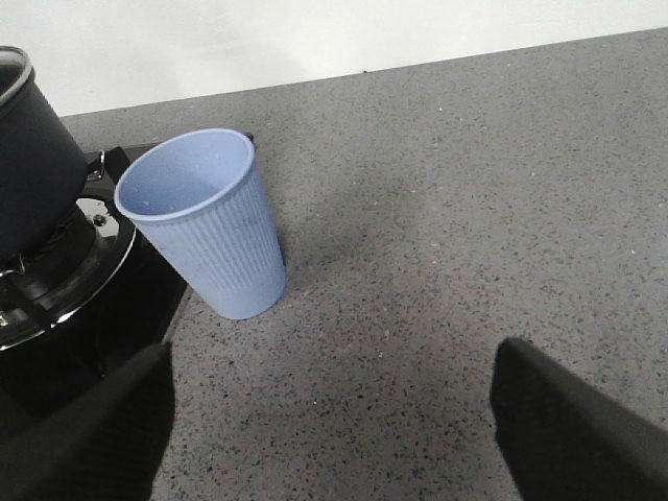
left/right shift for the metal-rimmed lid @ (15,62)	left: 21.8 cm
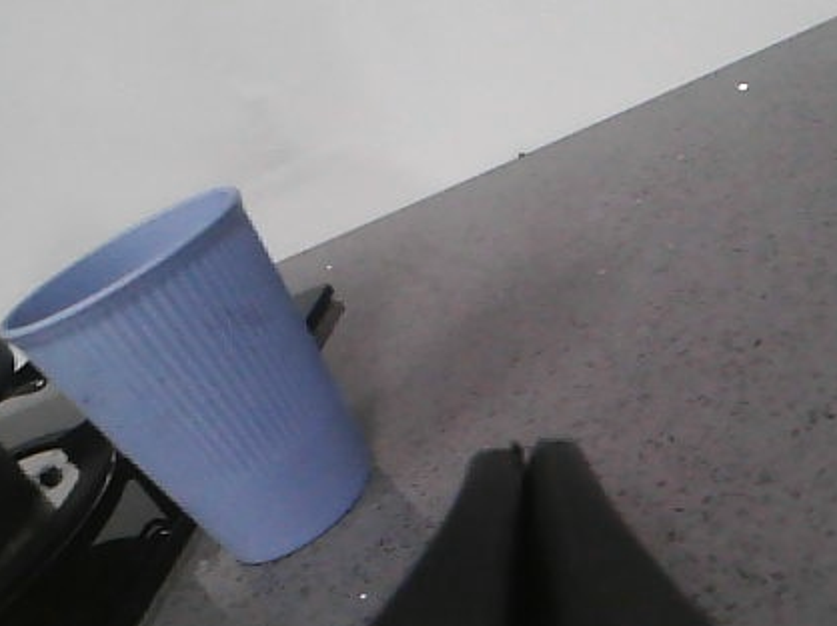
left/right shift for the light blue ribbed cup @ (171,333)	left: 10.1 cm
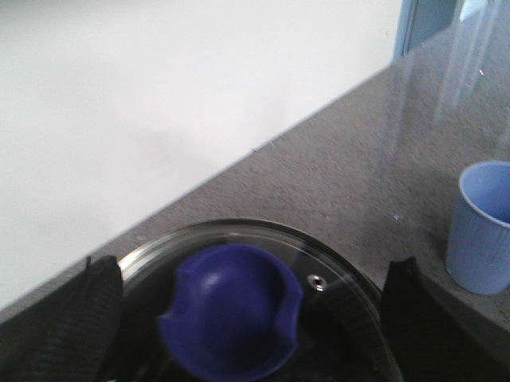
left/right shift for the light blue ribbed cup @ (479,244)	right: 18.1 cm
